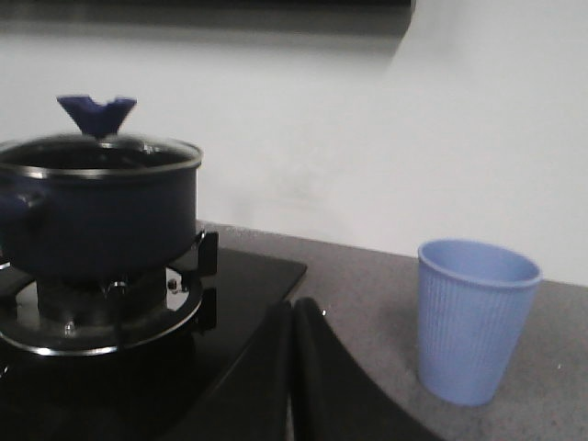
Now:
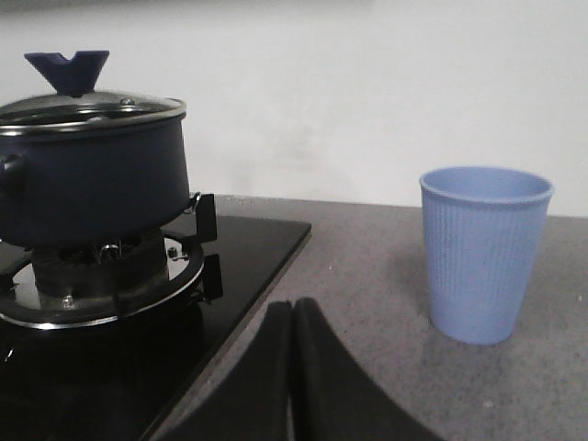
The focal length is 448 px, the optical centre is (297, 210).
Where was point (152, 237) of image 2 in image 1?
[156, 270]
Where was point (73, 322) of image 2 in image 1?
[73, 349]
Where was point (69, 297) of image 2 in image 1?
[71, 323]
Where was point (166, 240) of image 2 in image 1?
[167, 271]
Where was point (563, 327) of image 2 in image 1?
[541, 397]
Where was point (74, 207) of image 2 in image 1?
[89, 243]
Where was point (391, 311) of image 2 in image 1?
[380, 367]
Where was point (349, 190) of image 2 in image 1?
[345, 232]
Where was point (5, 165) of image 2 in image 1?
[29, 203]
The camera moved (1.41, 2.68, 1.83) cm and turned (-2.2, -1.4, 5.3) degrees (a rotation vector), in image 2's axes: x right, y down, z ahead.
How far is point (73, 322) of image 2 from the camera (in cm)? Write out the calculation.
Match in image 1: (73, 349)
Lens distortion: small
Without the rotation = (73, 349) rotated by (2.2, 1.4, -5.3) degrees = (102, 348)
Disparity in x = 102 - 73 = 29 px
Pixels from centre = 102 - 297 = -195 px
Depth = (focal length · move right - pixels from centre · move ahead) / disparity = (448 · 1.41 - (-195) · 1.83) / 29 = (631.68 - (-356.85)) / 29 = 988.53 / 29 = 34.1 cm
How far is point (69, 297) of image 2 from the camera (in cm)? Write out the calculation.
Match in image 1: (71, 323)
Lens distortion: small
Without the rotation = (71, 323) rotated by (2.2, 1.4, -5.3) degrees = (97, 323)
Disparity in x = 97 - 69 = 28 px
Pixels from centre = 97 - 297 = -200 px
Depth = (focal length · move right - pixels from centre · move ahead) / disparity = (448 · 1.41 - (-200) · 1.83) / 28 = (631.68 - (-366)) / 28 = 997.68 / 28 = 35.6 cm
